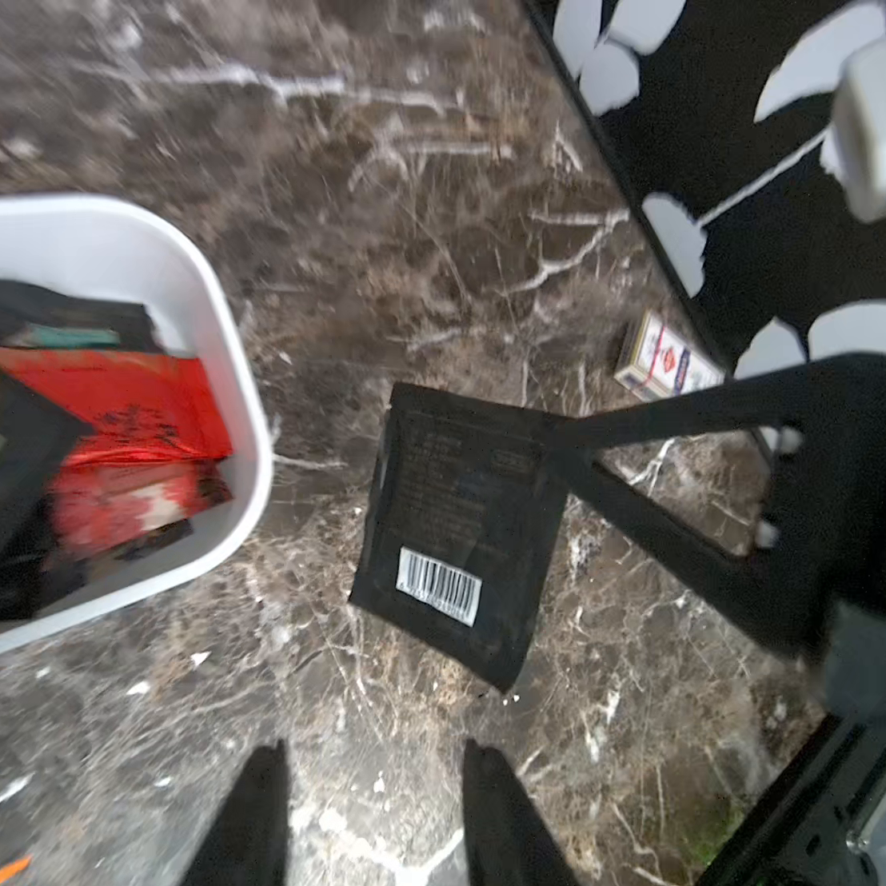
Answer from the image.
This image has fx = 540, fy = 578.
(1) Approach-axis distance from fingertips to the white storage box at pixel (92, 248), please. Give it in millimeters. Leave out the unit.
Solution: 212
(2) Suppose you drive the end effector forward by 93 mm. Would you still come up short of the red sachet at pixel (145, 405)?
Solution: Yes
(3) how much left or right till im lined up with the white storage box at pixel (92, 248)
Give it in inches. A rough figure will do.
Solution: left by 6
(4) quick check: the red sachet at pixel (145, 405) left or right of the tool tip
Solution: left
